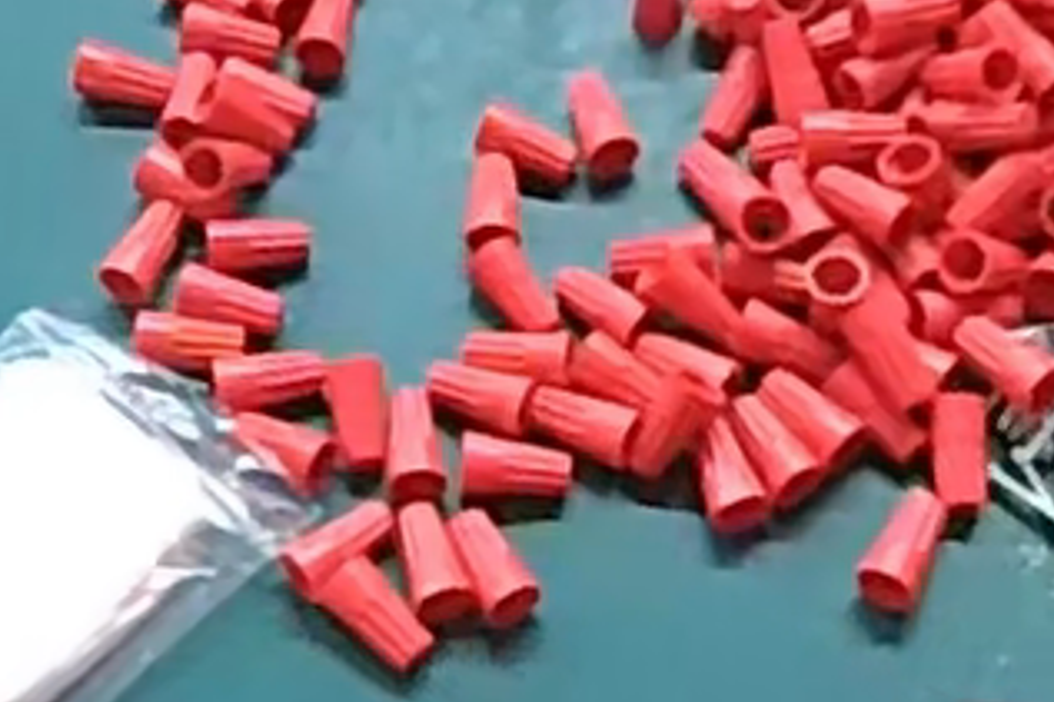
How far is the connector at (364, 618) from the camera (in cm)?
38.4
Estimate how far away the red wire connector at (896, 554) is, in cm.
38.4
